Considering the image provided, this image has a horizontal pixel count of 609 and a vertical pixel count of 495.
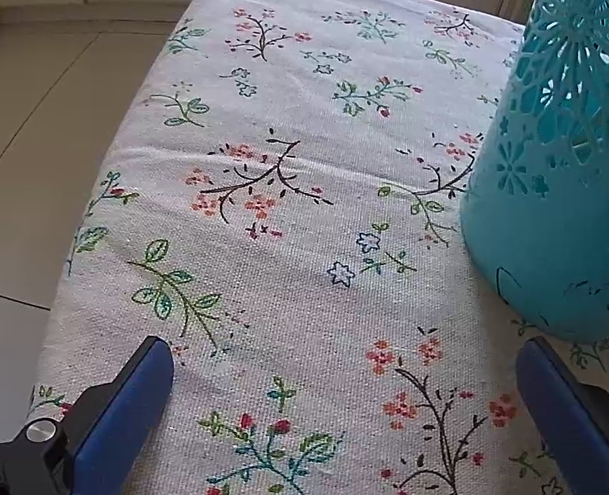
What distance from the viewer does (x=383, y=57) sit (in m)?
0.234

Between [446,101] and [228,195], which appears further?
[446,101]

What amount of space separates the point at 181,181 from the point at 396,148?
3.75 inches

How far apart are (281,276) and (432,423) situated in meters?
0.067

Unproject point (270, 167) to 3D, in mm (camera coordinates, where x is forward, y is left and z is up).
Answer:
(171, 14, 32)

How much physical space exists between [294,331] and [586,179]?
0.096m

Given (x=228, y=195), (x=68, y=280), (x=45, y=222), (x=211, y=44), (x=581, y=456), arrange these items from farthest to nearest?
1. (x=45, y=222)
2. (x=211, y=44)
3. (x=228, y=195)
4. (x=68, y=280)
5. (x=581, y=456)

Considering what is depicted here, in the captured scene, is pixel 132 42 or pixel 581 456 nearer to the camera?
pixel 581 456

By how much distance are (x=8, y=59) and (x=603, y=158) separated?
4.253 ft

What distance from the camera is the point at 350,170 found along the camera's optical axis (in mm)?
175

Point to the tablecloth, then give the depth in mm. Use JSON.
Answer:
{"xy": [290, 213], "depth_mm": 159}

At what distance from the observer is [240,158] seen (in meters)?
0.172

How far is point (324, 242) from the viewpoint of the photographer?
15.4 centimetres

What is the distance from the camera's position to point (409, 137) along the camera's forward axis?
0.637 ft

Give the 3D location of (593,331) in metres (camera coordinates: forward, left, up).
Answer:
(0.131, -0.105, -0.033)

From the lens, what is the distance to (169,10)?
99.0cm

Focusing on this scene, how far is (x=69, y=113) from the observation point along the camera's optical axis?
31.21 inches

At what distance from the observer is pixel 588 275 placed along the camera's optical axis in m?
0.113
